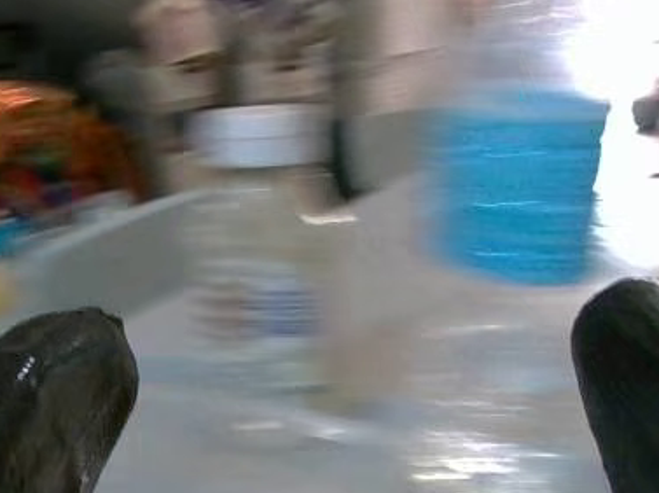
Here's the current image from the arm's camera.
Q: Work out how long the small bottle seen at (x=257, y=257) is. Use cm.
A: Around 11.0cm long.
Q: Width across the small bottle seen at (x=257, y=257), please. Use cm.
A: I'd put it at 5.3cm.
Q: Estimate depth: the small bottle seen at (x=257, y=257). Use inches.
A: It's about 10.6in away.
